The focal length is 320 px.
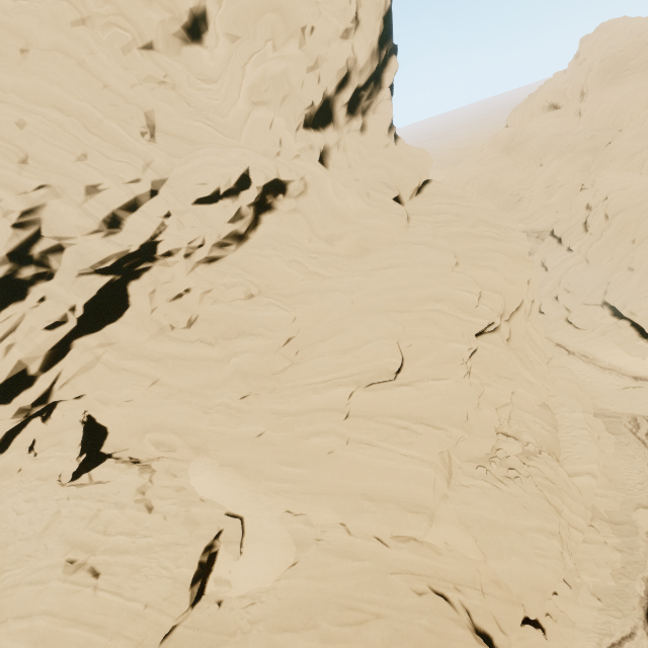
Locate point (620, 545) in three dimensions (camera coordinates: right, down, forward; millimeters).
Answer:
(17510, 13080, 19156)

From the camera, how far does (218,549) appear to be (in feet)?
50.3

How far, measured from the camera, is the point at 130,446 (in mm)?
19578

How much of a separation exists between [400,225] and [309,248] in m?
6.56

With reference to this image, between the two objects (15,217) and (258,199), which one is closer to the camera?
(15,217)

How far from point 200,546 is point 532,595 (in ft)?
49.6

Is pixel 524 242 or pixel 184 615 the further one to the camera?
pixel 524 242

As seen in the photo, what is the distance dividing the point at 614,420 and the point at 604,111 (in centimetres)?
6690

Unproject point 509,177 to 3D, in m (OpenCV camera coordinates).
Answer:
(38.92, -30.65, 67.88)

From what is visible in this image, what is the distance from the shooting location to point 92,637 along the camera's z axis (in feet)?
41.6

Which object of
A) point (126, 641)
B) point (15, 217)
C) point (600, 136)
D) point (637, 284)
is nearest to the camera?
point (126, 641)

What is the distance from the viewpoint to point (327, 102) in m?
21.7

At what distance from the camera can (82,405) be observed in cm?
1941

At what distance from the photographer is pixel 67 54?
19172 mm

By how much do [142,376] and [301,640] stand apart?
15279 mm

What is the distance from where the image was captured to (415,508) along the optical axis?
15.8 metres

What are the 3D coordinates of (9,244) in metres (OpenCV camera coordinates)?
(-14.79, -3.74, 15.24)

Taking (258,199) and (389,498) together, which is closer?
(389,498)

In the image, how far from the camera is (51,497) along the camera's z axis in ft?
56.1

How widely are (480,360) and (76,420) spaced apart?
79.2ft

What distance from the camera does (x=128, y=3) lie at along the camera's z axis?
19.9 meters

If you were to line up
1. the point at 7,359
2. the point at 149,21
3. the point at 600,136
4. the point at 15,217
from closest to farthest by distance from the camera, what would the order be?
the point at 15,217, the point at 7,359, the point at 149,21, the point at 600,136

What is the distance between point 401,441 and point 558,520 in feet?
30.0
